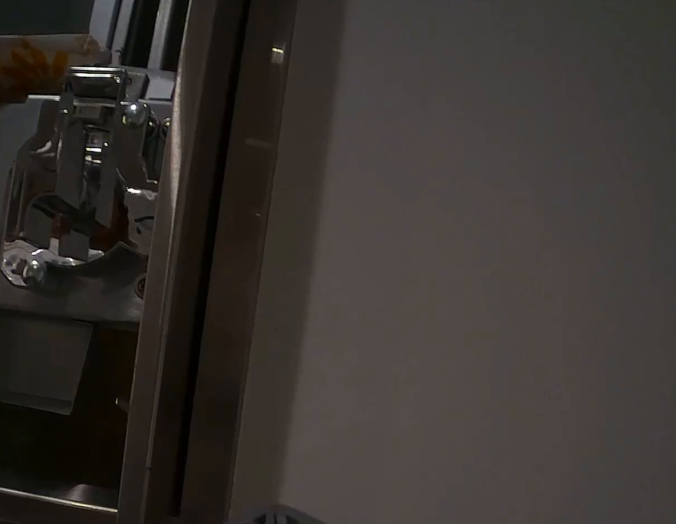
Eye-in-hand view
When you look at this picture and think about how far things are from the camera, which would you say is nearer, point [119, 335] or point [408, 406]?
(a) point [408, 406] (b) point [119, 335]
b
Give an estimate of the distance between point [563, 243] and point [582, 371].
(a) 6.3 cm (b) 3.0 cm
a
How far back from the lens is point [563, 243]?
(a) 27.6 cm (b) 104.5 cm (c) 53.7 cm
a
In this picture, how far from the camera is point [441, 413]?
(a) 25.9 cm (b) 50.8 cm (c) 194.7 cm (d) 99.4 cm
a
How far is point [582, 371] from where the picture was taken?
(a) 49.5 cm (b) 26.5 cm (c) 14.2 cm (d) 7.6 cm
b
